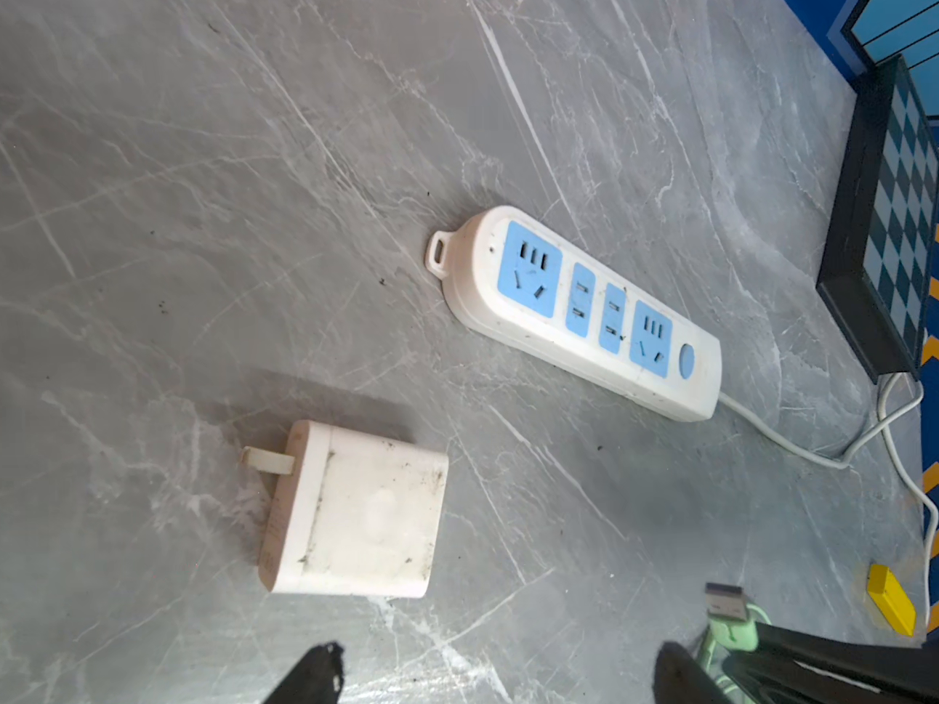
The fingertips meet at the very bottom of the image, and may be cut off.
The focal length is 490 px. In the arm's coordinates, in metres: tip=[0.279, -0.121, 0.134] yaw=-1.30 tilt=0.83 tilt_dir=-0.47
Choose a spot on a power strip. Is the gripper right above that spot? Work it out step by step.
Power strip: at (525, 288)
Going straight down, the gripper lands at: (345, 576)
Offset right in the image ≈ 0.079 m
Offset up in the image ≈ 0.109 m
Image right, in the arm's axes = (cos(yaw), sin(yaw)) = (cos(-1.30), sin(-1.30)) = (0.267, -0.964)
Image up, in the arm's axes = (-sin(yaw), cos(yaw)) = (0.964, 0.267)
Move = offset right × image right + offset up × image up = 0.079 × (0.267, -0.964) + 0.109 × (0.964, 0.267) = (0.126, -0.047) m
New position = tip + move = (0.279, -0.121) + (0.126, -0.047) = (0.405, -0.168) m
Distance to move = √(0.126² + (-0.047)²) = 0.134 m
Lined up (within 0.02 m)? 0.134 ≥ 0.02, so no
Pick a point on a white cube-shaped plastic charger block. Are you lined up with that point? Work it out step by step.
White cube-shaped plastic charger block: at (356, 503)
Going straight down, the gripper lands at: (345, 576)
Offset right in the image ≈ 0.003 m
Offset up in the image ≈ 0.023 m
Image right, in the arm's axes = (cos(yaw), sin(yaw)) = (cos(-1.30), sin(-1.30)) = (0.267, -0.964)
Image up, in the arm's axes = (-sin(yaw), cos(yaw)) = (0.964, 0.267)
Move = offset right × image right + offset up × image up = 0.003 × (0.267, -0.964) + 0.023 × (0.964, 0.267) = (0.023, 0.003) m
New position = tip + move = (0.279, -0.121) + (0.023, 0.003) = (0.302, -0.118) m
Distance to move = √(0.023² + 0.003²) = 0.023 m
Lined up (within 0.02 m)? 0.023 ≥ 0.02, so no
